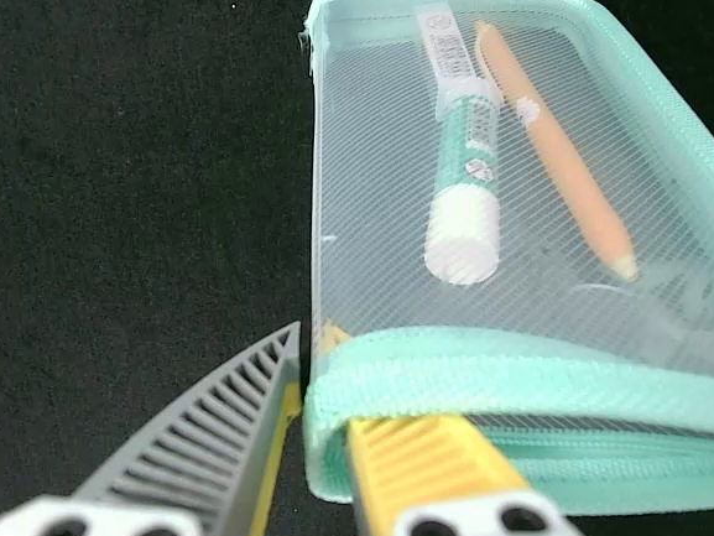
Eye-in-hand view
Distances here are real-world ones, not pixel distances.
Going straight from the spot at pixel 201,285 to the spot at pixel 34,328 covers 8.6 centimeters.
Going straight from the spot at pixel 358,185 to the spot at pixel 545,0 covers 12.1 centimeters.
Going straight from the spot at pixel 578,389 to the spot at pixel 92,37 covers 25.3 centimeters.
Comparing the spot at pixel 614,498 with the spot at pixel 358,185, the object at greater depth is the spot at pixel 358,185.
Between the spot at pixel 545,0 and the spot at pixel 578,389, the one lying at greater depth is the spot at pixel 545,0.
The distance from the camera to the spot at pixel 92,37 comes out to 25.1 centimeters.
